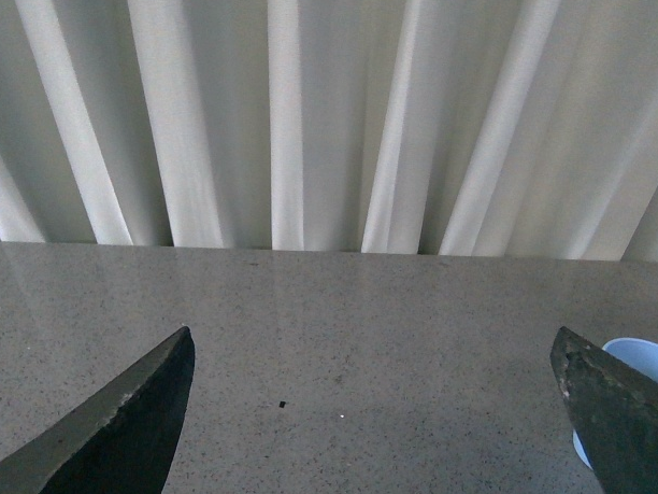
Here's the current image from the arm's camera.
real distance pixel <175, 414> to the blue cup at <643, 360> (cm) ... 39
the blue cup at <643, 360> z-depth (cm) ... 35
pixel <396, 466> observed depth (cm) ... 36
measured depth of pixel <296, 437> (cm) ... 38
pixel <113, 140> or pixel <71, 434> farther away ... pixel <113, 140>
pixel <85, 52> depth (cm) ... 50
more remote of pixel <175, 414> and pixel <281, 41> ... pixel <281, 41>
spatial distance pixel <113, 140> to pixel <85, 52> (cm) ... 11
